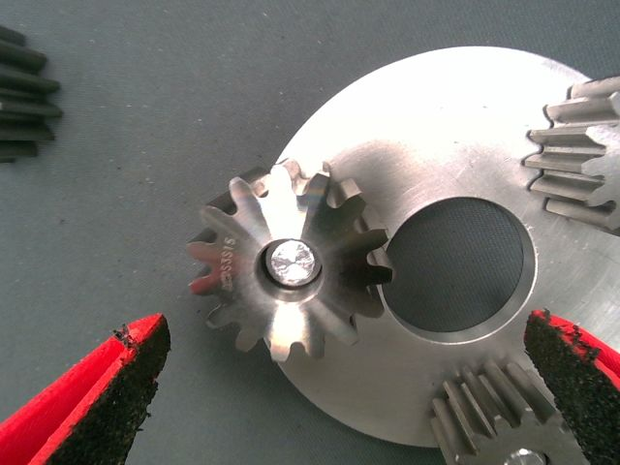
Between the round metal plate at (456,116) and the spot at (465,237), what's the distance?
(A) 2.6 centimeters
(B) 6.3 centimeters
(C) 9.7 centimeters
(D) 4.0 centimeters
(D)
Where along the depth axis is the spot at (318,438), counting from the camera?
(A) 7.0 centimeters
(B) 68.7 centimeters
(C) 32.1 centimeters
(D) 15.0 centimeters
(D)
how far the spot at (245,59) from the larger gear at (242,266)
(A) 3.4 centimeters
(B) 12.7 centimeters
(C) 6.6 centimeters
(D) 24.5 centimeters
(C)
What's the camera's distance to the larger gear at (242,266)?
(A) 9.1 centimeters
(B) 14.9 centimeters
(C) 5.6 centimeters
(A)
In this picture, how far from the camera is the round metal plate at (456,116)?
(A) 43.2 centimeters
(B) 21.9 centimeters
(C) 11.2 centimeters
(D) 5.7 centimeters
(C)
